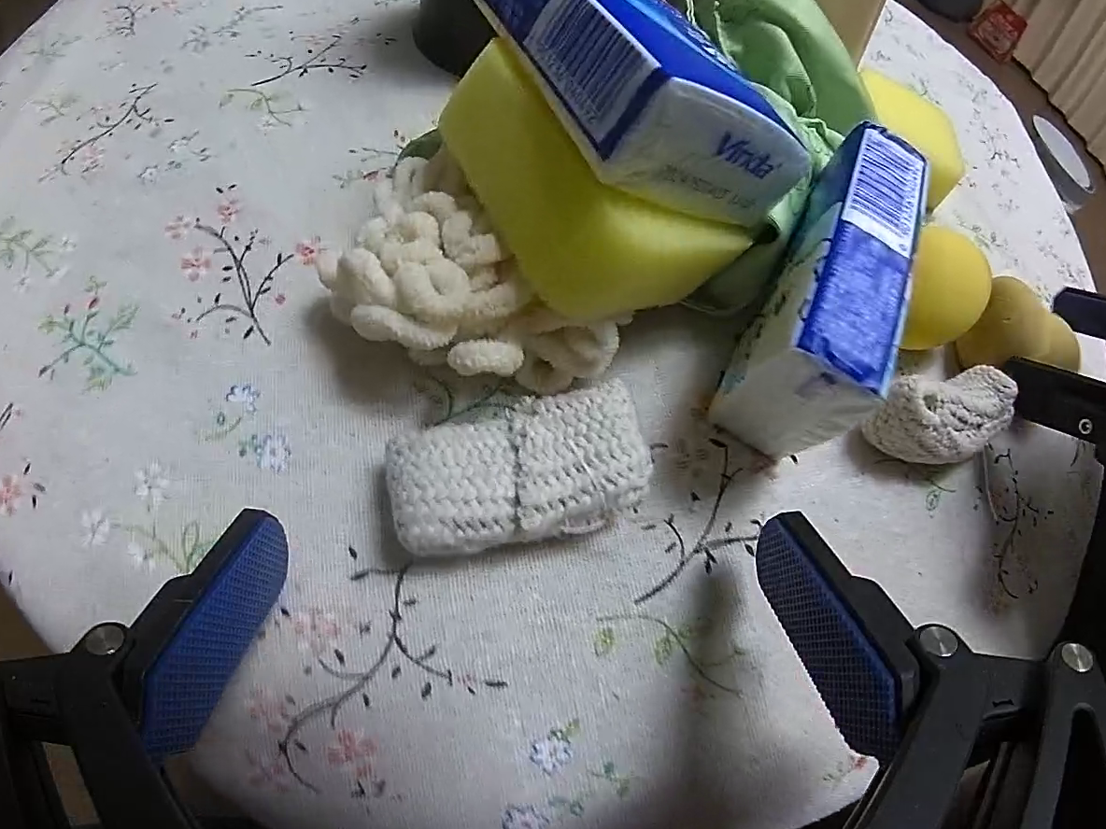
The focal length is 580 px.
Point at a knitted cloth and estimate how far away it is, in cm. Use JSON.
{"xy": [537, 471], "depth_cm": 10.7}
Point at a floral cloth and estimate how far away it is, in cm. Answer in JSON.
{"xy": [122, 358], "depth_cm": 12.9}
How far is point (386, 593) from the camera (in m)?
0.112
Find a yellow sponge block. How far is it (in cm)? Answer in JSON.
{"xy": [600, 252], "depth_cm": 10.2}
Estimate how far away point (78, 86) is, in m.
0.183
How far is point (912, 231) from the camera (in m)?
0.104
